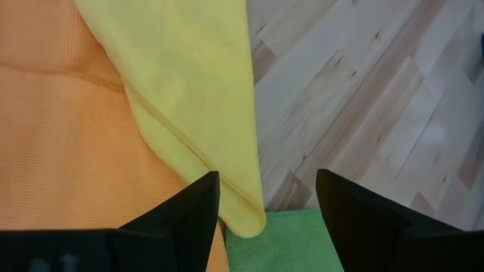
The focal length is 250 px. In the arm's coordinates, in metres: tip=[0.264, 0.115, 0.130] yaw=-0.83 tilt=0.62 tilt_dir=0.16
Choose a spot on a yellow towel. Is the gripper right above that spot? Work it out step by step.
Yellow towel: pixel (174, 41)
Spot straight below the gripper: (204, 179)
Offset right in the image: about -0.034 m
Offset up in the image: about 0.127 m
Image right, in the arm's axes = (cos(yaw), sin(yaw)) = (cos(-0.83), sin(-0.83)) = (0.675, -0.738)
Image up, in the arm's axes = (-sin(yaw), cos(yaw)) = (0.738, 0.675)
Move = offset right * image right + offset up * image up = -0.034 * (0.675, -0.738) + 0.127 * (0.738, 0.675) = (0.071, 0.111) m
Target = tip + move = (0.264, 0.115) + (0.071, 0.111) = (0.335, 0.226) m
Length of the move = sqrt(0.071^2 + 0.111^2) = 0.132 m
Lined up (within 0.02 m)? 0.132 >= 0.02, so no
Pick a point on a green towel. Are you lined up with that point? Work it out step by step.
Green towel: pixel (291, 248)
Spot straight below the gripper: (204, 179)
Offset right in the image: about 0.092 m
Offset up in the image: about -0.071 m
Image right, in the arm's axes = (cos(yaw), sin(yaw)) = (cos(-0.83), sin(-0.83)) = (0.675, -0.738)
Image up, in the arm's axes = (-sin(yaw), cos(yaw)) = (0.738, 0.675)
Move = offset right * image right + offset up * image up = 0.092 * (0.675, -0.738) + (-0.071) * (0.738, 0.675) = (0.010, -0.116) m
Target = tip + move = (0.264, 0.115) + (0.010, -0.116) = (0.274, -0.001) m
Length of the move = sqrt(0.010^2 + (-0.116)^2) = 0.116 m
Lined up (within 0.02 m)? 0.116 >= 0.02, so no
